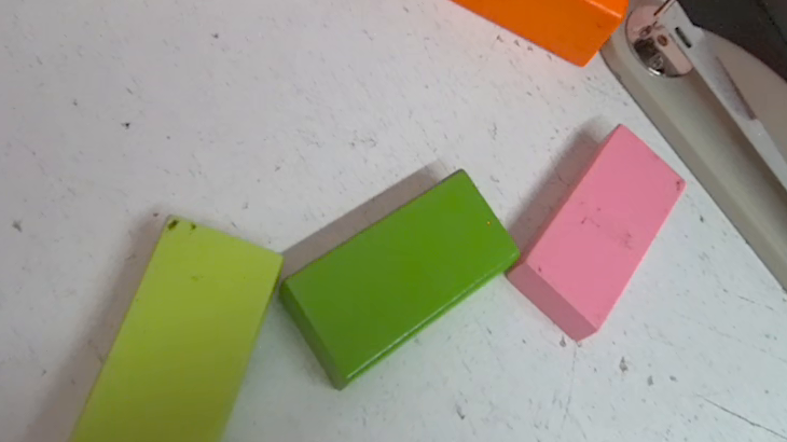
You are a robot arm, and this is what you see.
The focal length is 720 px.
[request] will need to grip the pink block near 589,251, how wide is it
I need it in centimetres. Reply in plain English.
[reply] Best guess: 2.8 cm.
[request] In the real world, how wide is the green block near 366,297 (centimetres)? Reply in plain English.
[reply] My estimate is 2.8 cm.
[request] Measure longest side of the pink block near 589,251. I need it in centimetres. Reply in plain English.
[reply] I'd say 6.1 cm.
